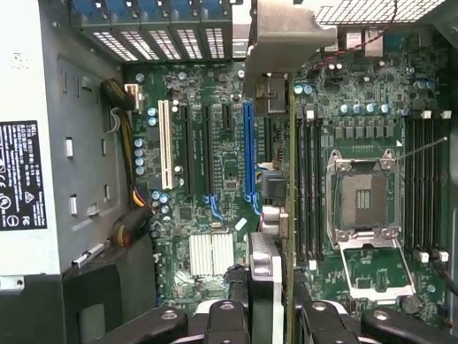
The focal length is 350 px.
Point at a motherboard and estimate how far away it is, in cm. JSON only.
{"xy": [373, 114], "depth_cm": 35.1}
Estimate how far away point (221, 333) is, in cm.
9.0
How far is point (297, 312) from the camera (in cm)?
11.8
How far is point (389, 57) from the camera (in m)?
0.35
